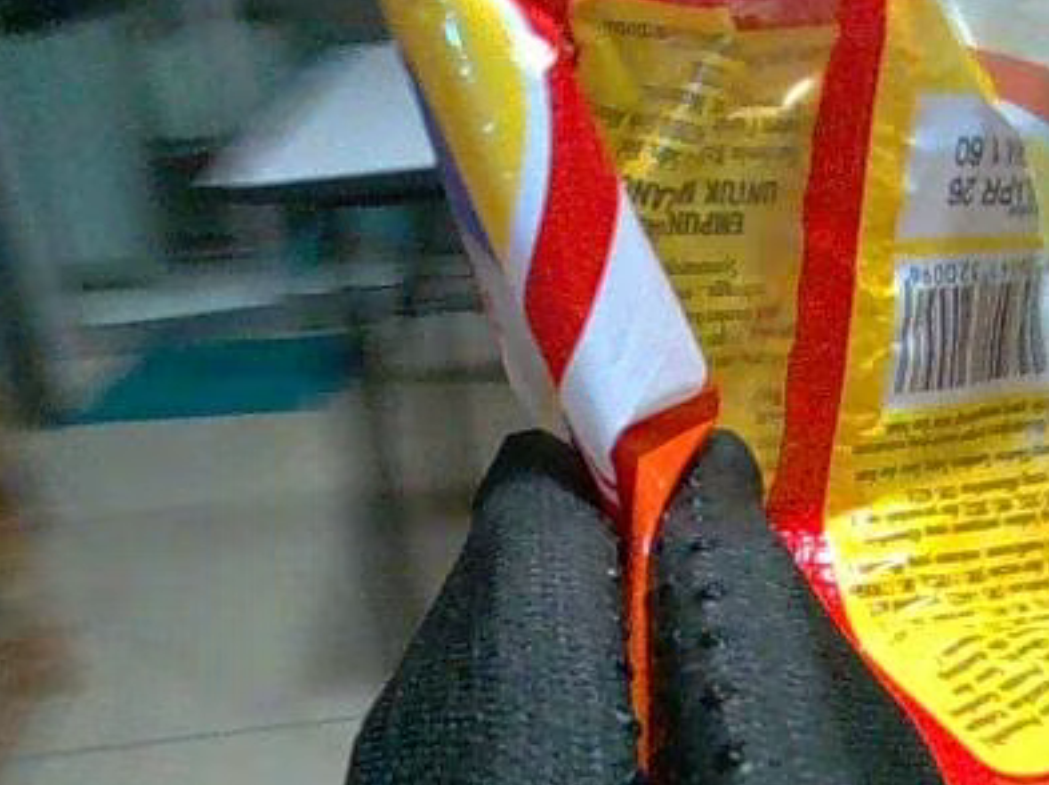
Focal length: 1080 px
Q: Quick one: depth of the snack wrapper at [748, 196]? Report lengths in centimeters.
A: About 12.0 cm
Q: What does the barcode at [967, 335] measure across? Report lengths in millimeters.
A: About 13 mm
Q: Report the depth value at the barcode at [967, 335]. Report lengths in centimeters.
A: About 13.3 cm
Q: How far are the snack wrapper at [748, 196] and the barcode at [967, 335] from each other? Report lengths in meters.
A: About 0.036 m
